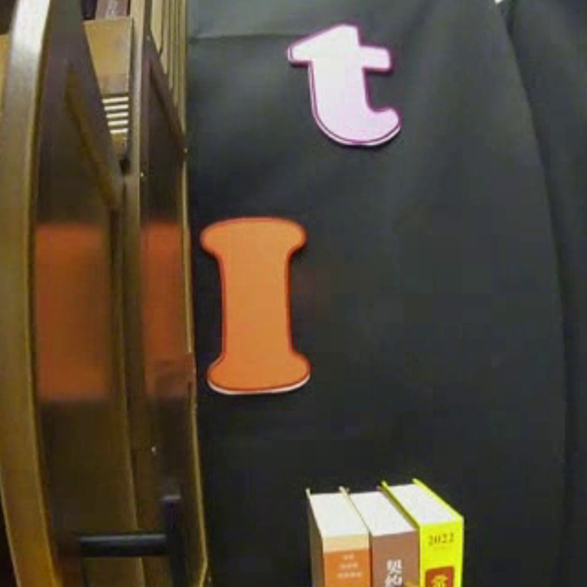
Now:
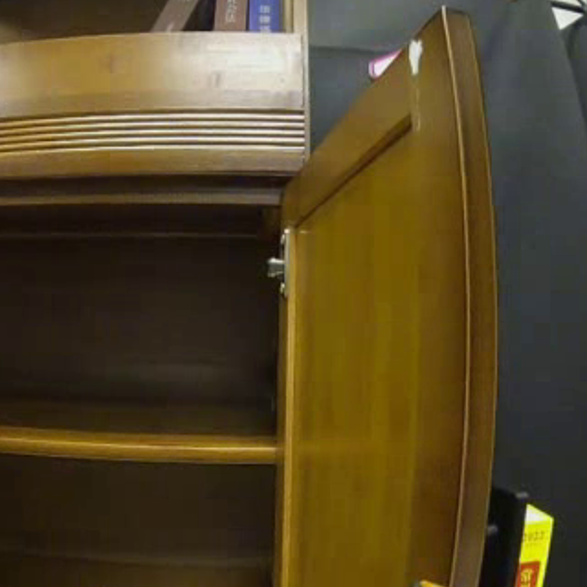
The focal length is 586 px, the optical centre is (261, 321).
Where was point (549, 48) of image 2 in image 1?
[484, 18]
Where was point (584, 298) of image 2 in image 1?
[536, 275]
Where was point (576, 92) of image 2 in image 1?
[515, 61]
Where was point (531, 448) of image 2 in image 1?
[494, 441]
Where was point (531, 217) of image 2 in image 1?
[471, 193]
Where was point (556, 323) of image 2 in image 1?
[507, 304]
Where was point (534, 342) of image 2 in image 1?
[483, 325]
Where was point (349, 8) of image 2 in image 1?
out of view
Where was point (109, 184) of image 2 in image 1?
out of view
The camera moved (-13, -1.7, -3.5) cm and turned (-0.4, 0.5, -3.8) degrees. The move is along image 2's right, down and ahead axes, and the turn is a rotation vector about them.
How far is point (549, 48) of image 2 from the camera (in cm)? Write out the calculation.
Match in image 1: (484, 18)
Lens distortion: too large to triangulate
Estimated depth ≈ 106.8 cm
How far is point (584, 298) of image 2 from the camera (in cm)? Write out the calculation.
Match in image 1: (536, 275)
Lens distortion: too large to triangulate
Estimated depth ≈ 101.0 cm
